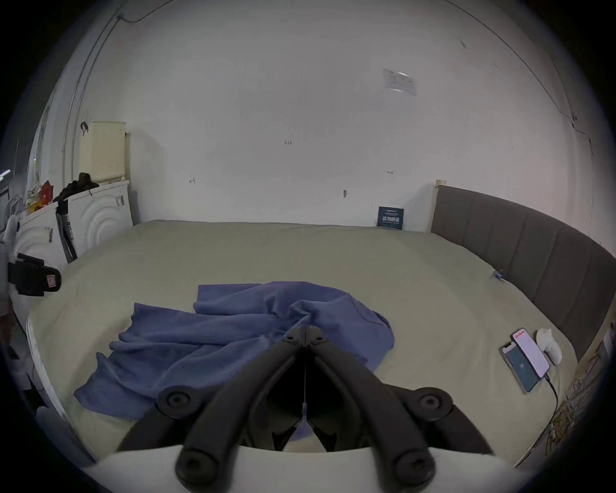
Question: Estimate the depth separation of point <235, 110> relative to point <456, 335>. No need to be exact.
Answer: 22 inches

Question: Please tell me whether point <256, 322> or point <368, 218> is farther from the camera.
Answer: point <368, 218>

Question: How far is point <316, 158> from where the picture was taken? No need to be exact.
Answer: 38 inches

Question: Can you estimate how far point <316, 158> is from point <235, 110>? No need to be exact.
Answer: 23 inches

